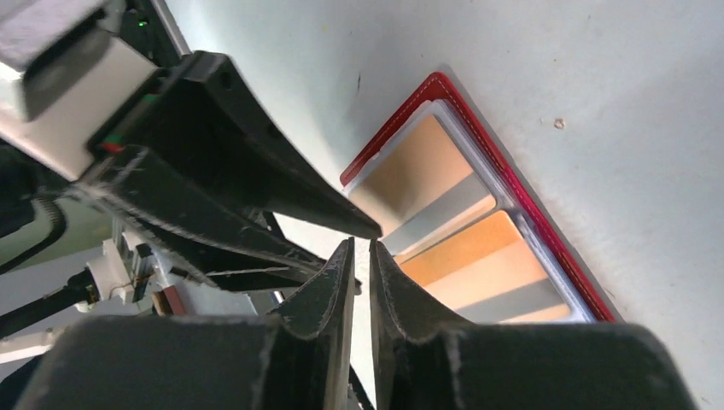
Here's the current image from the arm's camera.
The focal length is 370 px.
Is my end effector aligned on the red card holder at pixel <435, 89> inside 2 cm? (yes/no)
no

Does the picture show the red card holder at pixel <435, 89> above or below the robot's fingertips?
above

